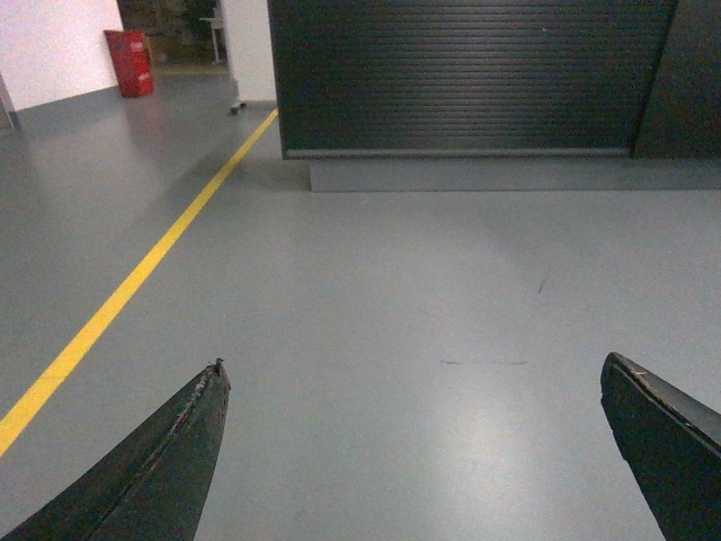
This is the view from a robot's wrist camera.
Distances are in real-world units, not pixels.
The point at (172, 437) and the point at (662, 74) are 2021 millimeters apart.
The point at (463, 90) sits 1658 millimeters from the camera.
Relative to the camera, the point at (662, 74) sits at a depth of 1605 millimeters.
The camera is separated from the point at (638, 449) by 86 millimeters.
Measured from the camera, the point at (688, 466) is 74 millimeters away.
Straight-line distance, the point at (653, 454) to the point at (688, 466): 8 millimeters.
